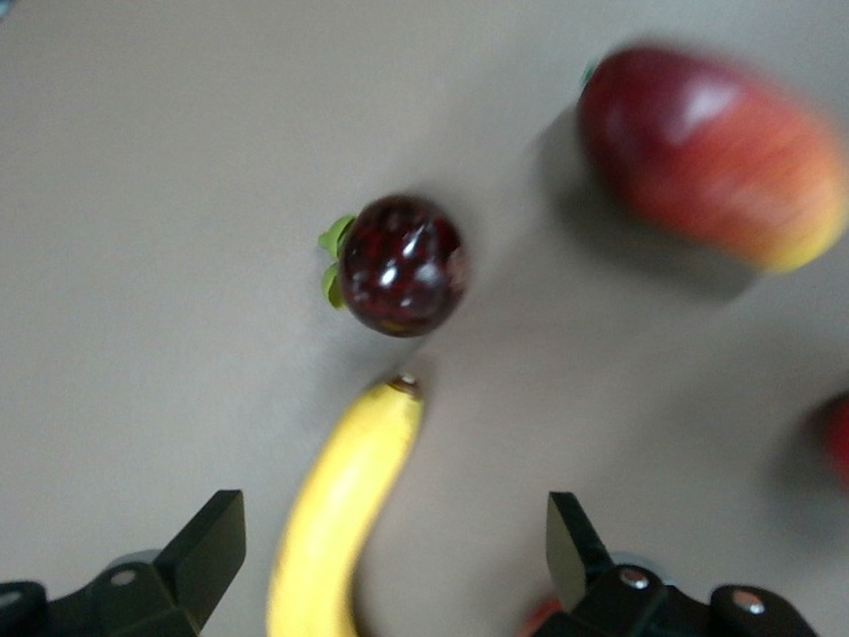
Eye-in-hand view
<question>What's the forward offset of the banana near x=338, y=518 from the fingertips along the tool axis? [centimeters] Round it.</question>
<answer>Roughly 7 cm ahead of the tips.</answer>
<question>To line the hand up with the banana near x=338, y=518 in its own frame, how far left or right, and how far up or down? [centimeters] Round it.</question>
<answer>Move 3 cm left and 3 cm down.</answer>
